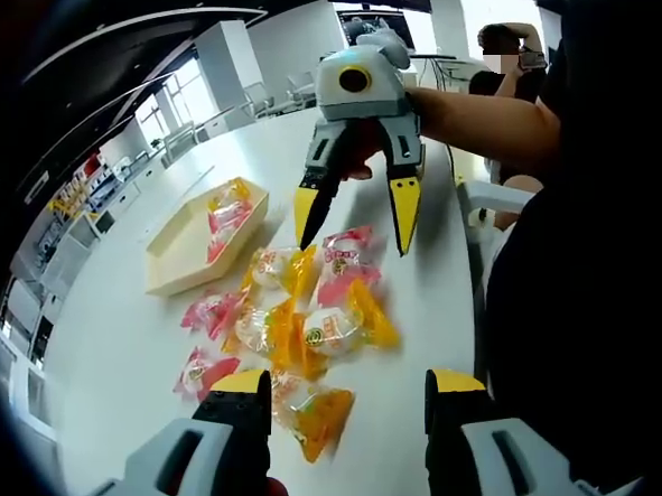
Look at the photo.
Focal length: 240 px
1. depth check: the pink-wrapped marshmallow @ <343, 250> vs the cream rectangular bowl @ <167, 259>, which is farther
the cream rectangular bowl
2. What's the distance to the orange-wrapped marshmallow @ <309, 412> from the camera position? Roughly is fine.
11 cm
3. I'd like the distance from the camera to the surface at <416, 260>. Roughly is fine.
19 cm
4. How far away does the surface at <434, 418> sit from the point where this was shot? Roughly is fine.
7 cm
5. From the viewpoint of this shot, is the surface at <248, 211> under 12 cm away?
no
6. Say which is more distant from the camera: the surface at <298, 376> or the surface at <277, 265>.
the surface at <277, 265>
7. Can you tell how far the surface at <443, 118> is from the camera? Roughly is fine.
23 cm
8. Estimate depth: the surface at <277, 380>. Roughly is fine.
13 cm
